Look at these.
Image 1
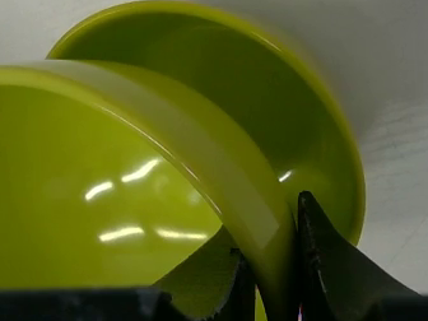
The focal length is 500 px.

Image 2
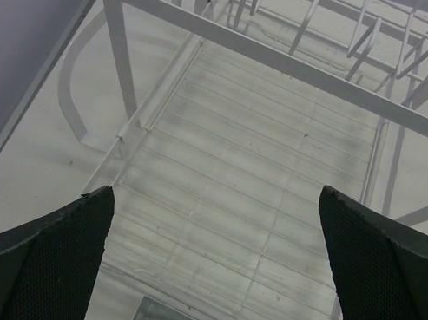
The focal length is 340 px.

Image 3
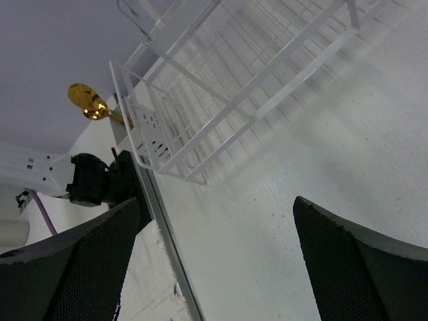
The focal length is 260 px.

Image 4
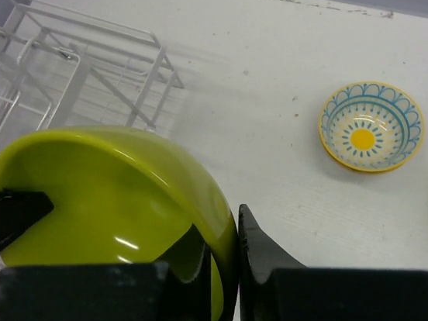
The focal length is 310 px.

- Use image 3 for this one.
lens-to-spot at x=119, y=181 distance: 0.521 m
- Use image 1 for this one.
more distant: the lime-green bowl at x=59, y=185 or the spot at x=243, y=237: the lime-green bowl at x=59, y=185
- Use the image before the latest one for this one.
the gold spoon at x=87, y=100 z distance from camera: 0.434 m
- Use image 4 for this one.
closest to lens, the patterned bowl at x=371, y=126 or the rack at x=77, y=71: the rack
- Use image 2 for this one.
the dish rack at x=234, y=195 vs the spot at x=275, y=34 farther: the spot at x=275, y=34
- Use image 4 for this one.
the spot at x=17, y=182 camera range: 0.133 m
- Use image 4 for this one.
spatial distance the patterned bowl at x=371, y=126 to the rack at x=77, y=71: 0.362 m
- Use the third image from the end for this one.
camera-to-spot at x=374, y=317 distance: 0.091 m
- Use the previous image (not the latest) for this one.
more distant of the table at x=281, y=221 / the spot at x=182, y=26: the table at x=281, y=221
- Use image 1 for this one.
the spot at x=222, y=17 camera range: 0.163 m
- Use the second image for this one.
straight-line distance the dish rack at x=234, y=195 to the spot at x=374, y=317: 0.322 m
